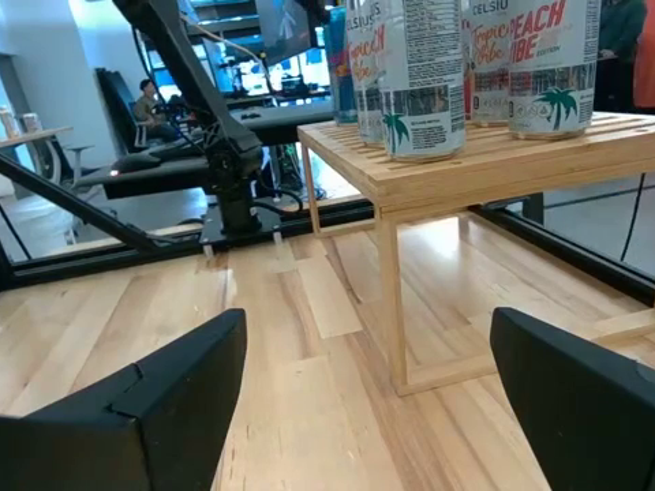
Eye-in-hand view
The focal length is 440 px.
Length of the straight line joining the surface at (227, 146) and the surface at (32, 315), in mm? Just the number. 335
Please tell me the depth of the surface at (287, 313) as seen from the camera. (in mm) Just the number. 478
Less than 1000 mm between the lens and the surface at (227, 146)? Yes.
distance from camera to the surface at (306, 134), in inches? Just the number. 21.0
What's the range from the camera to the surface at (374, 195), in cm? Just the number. 28.0
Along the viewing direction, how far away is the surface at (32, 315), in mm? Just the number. 559
